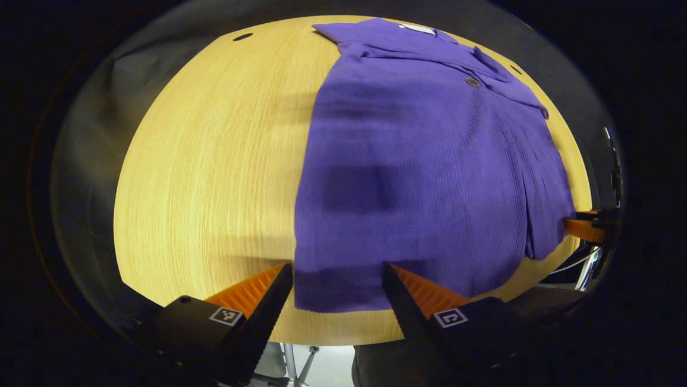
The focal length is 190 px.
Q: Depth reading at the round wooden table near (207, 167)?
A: It's roughly 0.160 meters from the lens.
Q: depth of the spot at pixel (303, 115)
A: Approximately 0.174 meters.
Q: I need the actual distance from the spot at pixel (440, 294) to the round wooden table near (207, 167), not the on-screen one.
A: It's about 0.237 meters.
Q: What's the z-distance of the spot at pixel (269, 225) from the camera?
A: It's about 0.145 meters away.
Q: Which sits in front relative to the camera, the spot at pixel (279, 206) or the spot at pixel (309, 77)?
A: It's the spot at pixel (279, 206).
